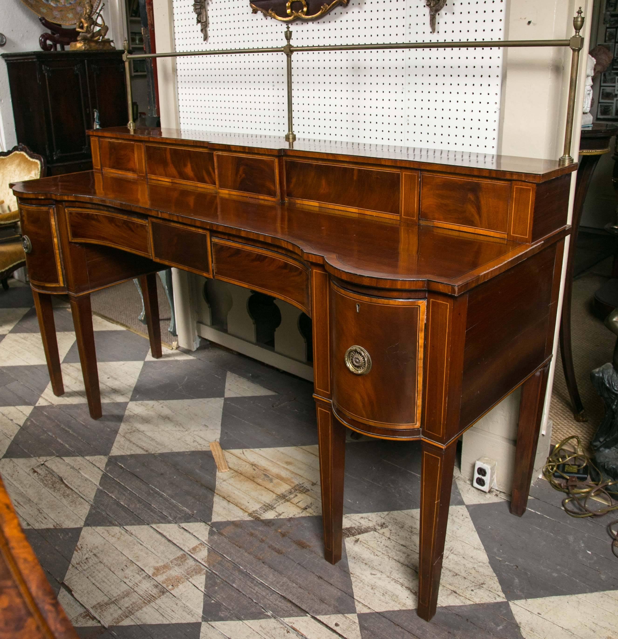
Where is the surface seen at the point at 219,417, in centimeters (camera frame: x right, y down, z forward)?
(-40, 44, 312)

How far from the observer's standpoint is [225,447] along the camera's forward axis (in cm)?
288

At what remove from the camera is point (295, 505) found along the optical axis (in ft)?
8.20

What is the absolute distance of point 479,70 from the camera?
88.2 inches

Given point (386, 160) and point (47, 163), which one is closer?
point (386, 160)

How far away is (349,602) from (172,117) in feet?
7.96

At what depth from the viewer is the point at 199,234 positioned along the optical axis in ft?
7.53

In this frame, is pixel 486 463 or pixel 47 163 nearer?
pixel 486 463

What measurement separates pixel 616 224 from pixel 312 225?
215 cm

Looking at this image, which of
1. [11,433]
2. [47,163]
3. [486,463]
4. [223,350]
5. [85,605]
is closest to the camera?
[85,605]

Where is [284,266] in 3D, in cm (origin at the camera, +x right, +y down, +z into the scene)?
(-7, -16, 205)

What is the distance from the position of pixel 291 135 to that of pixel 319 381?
1025 millimetres

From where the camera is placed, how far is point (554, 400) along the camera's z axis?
10.6 feet

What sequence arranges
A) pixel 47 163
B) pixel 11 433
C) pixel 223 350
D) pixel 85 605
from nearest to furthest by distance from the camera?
pixel 85 605 → pixel 11 433 → pixel 223 350 → pixel 47 163

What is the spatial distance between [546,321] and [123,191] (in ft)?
5.45

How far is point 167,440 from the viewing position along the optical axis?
9.70ft

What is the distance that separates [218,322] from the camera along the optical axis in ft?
12.5

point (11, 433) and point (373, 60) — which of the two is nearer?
point (373, 60)

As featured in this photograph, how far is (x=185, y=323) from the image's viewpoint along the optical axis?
3.79 meters

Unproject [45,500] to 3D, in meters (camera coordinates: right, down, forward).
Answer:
(-0.97, 0.67, 2.57)

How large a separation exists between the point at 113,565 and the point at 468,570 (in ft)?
3.67

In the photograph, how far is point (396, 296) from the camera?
5.36 feet

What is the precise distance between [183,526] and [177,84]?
2105 mm
